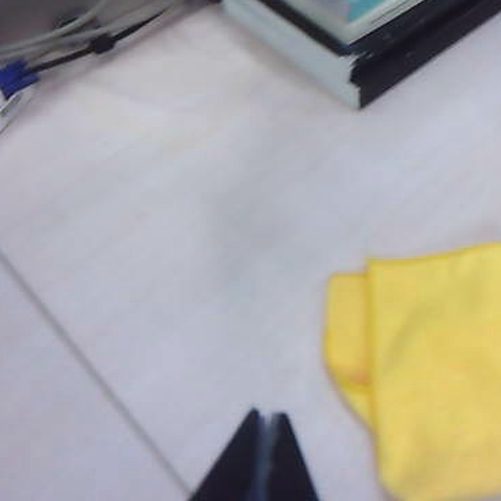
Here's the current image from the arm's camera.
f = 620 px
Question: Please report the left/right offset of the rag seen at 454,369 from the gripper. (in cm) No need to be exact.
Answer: right by 9 cm

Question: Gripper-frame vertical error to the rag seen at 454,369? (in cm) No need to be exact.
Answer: down by 25 cm

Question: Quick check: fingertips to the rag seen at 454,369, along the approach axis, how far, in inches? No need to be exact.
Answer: approximately 10 in

